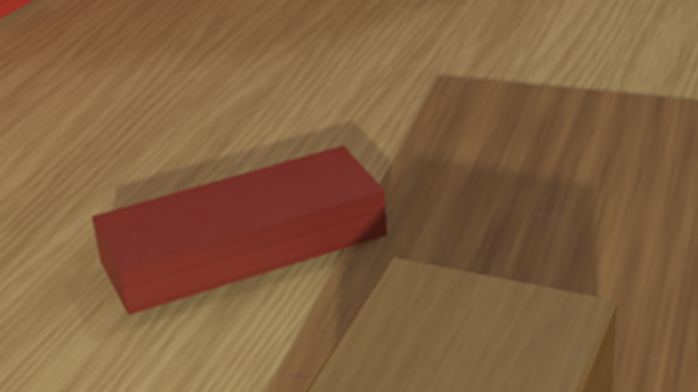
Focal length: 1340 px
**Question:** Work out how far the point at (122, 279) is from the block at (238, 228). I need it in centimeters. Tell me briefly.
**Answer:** Estimated: 4.0 cm.

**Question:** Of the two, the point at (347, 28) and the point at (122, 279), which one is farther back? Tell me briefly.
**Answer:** Farther: the point at (347, 28)

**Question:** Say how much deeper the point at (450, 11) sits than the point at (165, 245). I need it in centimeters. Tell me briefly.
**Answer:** 17.9 cm.

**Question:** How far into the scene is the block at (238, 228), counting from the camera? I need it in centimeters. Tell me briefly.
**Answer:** Roughly 42.9 cm.

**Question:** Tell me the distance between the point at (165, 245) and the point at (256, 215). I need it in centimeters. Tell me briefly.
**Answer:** 3.2 cm

